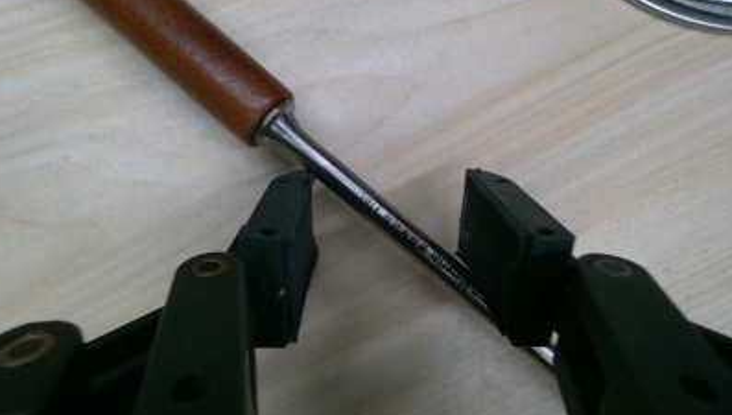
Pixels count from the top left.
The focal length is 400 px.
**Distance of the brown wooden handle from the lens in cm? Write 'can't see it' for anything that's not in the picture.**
The estimated depth of the brown wooden handle from the camera is 9.8 centimeters.

